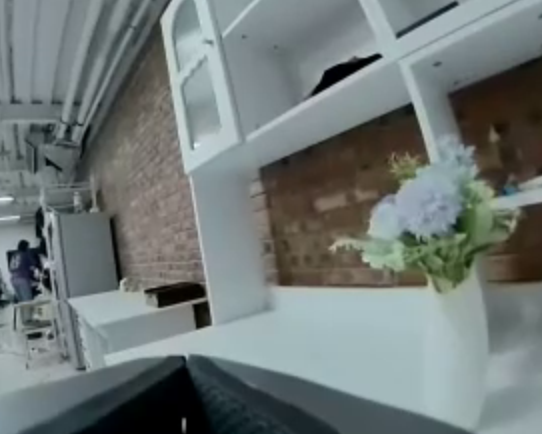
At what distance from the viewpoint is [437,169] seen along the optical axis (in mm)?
301

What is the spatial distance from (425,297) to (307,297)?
35.9 cm

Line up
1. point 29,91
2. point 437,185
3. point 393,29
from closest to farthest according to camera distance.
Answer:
point 437,185
point 393,29
point 29,91

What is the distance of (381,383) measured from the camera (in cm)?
47.0

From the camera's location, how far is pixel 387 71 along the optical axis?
1.644 feet

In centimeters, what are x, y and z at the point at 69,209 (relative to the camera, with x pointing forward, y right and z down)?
(264.1, -205.7, -7.4)

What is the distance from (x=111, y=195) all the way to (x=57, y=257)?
0.775 m

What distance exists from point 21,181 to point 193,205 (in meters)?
3.601

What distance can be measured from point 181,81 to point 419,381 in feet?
3.217

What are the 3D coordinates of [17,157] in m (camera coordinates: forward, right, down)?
(3.088, -3.376, -0.827)

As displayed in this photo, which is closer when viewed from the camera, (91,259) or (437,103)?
(437,103)

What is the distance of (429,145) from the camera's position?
452 mm

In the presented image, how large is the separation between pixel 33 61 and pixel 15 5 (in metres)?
0.647

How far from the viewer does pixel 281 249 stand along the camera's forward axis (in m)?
1.089

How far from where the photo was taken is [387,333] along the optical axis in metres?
0.676

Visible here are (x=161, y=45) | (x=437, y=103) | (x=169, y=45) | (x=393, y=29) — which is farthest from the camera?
(x=161, y=45)

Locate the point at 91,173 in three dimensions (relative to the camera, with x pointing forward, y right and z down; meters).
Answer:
(3.060, -2.066, -0.519)

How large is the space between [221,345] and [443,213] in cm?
63.4

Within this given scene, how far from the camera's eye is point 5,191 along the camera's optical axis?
316.6cm

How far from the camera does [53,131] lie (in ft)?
9.344

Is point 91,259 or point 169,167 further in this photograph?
point 91,259

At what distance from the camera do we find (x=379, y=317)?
2.533ft

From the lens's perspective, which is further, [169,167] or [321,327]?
[169,167]
